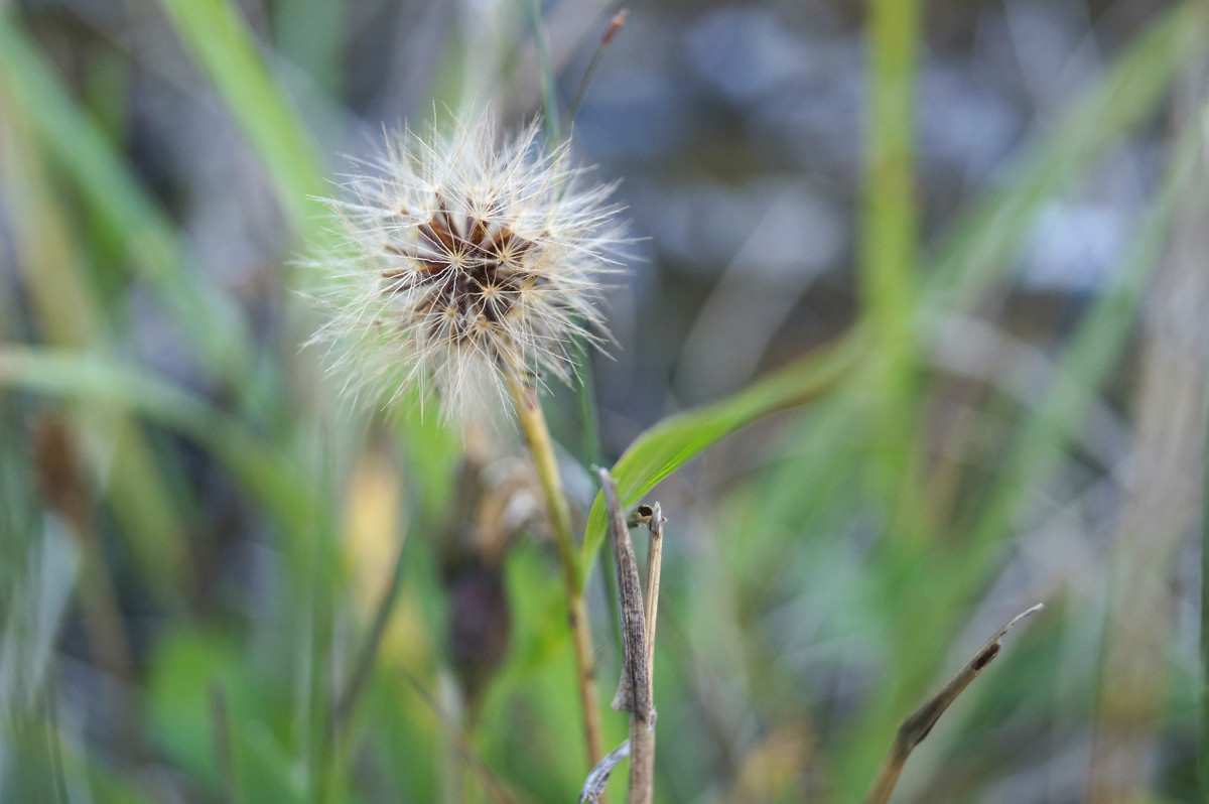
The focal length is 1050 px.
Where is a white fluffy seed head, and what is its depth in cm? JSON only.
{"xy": [466, 267], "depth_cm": 11.5}
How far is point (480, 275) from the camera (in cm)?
11.7
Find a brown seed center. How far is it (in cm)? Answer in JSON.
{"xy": [461, 273], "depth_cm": 11.6}
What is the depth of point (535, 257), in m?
0.117
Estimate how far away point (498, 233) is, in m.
0.117
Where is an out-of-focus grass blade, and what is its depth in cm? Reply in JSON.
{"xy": [720, 423], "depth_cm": 11.0}
